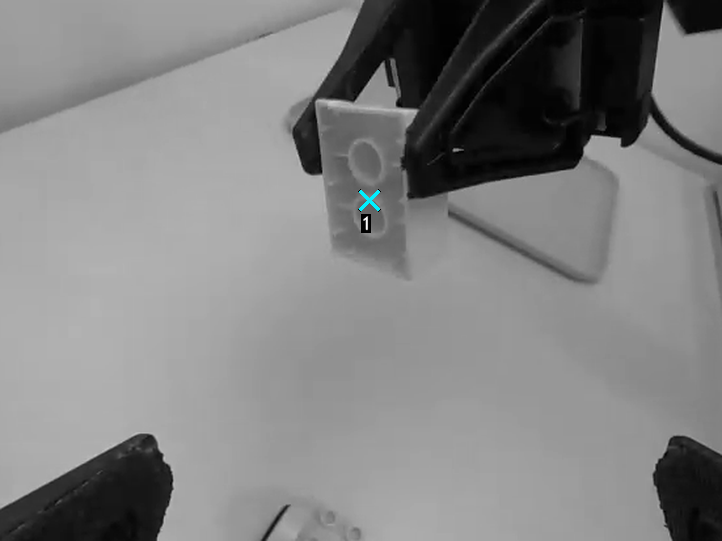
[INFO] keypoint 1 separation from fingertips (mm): 67
